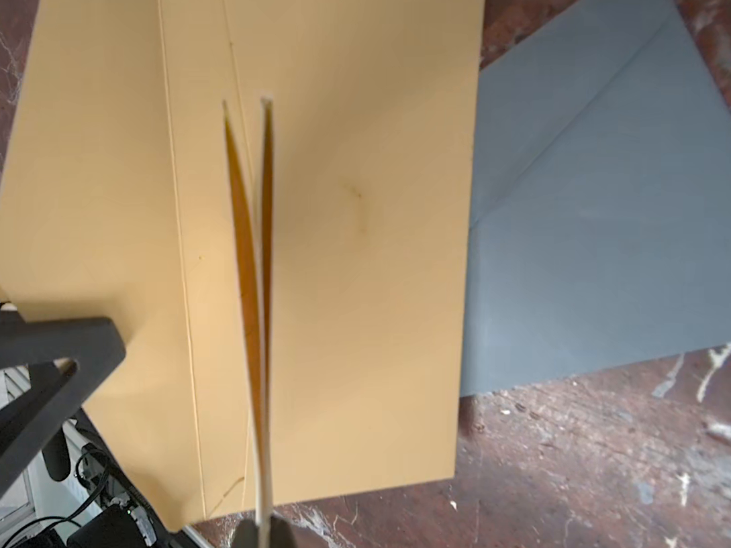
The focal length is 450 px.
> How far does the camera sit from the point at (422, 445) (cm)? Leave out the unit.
20.7
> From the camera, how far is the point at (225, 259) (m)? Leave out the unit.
0.153
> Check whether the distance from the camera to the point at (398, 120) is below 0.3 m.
Yes.
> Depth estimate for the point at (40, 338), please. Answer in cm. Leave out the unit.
11.7
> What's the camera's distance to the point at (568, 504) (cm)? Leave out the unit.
21.1
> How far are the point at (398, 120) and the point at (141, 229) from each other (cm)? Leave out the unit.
9.6
